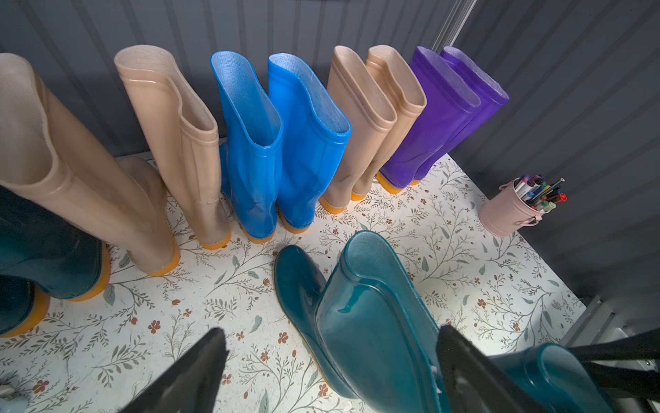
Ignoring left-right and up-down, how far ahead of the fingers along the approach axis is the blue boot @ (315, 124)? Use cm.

About 22.3 centimeters along the axis.

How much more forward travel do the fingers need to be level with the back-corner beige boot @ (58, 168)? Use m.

Looks like 0.110 meters.

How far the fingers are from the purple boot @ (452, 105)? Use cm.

approx 42.0 centimeters

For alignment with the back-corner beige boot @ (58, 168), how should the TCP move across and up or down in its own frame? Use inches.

Move the gripper 8.3 inches left and 1.2 inches up.

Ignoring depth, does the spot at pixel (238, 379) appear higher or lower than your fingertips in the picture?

The spot at pixel (238, 379) is lower in the picture.

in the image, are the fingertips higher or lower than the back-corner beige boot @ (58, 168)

In the image, the fingertips appear lower than the back-corner beige boot @ (58, 168).

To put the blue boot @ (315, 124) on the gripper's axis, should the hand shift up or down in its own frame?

For pointing at the blue boot @ (315, 124), the required vertical shift in the gripper's frame is up.

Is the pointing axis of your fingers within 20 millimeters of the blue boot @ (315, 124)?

No

